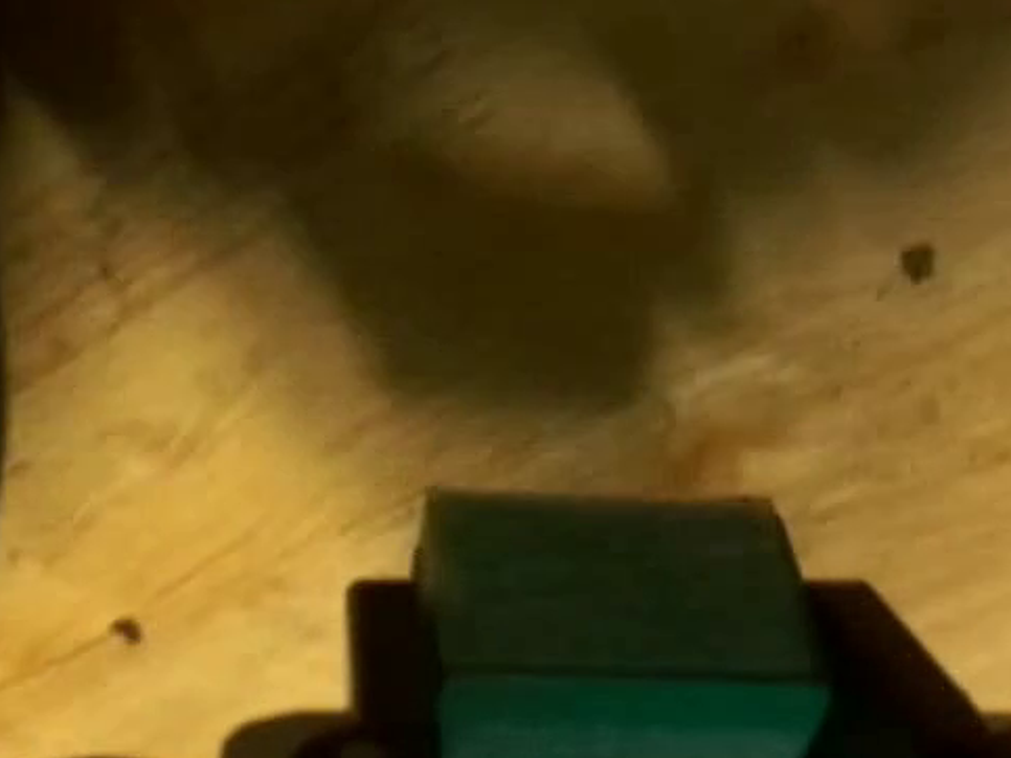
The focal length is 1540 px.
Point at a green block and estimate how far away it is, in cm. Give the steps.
Location: (631, 748)
Opposite edges: (436, 686), (829, 699)
Apparent size = √((829 − 436)² + (699 − 686)²) = 393 px
Actual size ≈ 3.9 cm
Depth = focal length × actual size ÷ apparent size = 1540 × 3.9 ÷ 393 = 15.3 cm
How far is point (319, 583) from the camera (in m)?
0.25
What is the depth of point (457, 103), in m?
0.19
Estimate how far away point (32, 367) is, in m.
0.22
